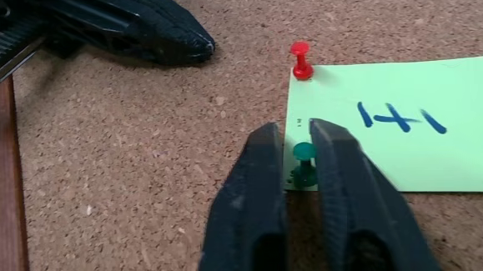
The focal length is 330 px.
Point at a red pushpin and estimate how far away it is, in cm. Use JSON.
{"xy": [300, 60], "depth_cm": 12.1}
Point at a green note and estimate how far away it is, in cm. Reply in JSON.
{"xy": [425, 132], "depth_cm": 10.3}
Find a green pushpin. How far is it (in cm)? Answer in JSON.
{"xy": [304, 158], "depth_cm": 9.4}
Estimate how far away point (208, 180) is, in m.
0.109
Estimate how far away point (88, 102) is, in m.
0.145
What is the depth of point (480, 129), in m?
0.099
